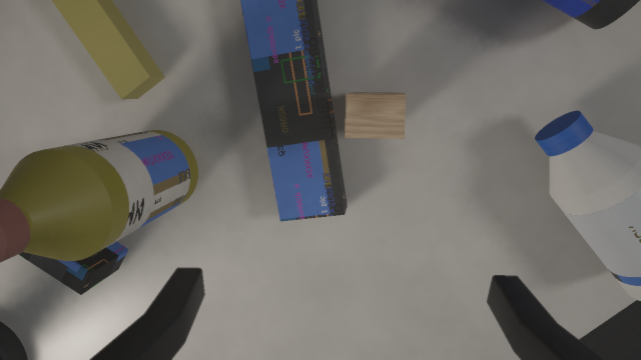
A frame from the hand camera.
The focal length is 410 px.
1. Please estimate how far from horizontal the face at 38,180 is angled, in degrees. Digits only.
58
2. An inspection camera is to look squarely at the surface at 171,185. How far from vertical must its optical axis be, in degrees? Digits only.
90
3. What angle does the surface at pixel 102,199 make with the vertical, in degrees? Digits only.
32
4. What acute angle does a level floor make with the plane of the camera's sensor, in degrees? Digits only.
15
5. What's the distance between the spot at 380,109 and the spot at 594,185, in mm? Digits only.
139
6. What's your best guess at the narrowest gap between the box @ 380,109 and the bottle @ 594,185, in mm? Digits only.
88
